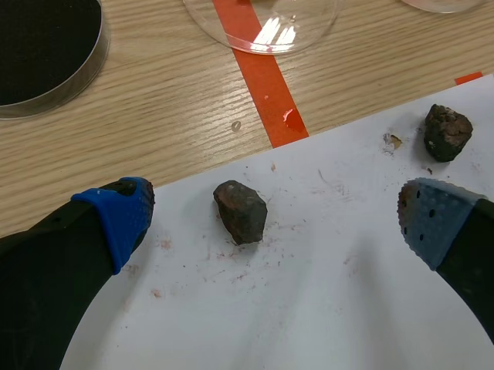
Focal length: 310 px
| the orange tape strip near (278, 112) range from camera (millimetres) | 155 |
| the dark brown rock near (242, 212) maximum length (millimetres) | 29 |
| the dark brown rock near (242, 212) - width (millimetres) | 19 |
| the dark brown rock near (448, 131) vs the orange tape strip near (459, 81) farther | orange tape strip |
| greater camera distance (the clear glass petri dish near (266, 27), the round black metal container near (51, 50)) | clear glass petri dish |
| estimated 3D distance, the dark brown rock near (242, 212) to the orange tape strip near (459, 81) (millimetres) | 152 |
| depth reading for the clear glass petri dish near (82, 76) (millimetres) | 143 |
